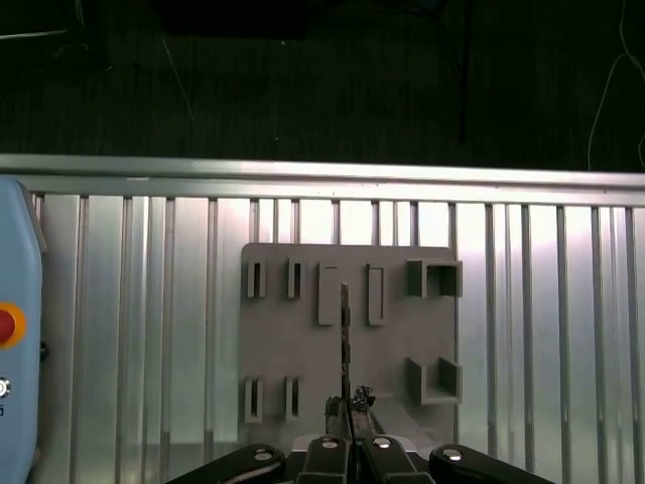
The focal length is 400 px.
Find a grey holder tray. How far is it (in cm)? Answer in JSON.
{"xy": [404, 287], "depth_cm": 38.8}
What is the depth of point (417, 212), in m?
0.40
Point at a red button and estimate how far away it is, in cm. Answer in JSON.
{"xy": [7, 323], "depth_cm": 30.8}
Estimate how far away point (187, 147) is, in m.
1.16
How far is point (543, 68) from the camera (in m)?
1.30
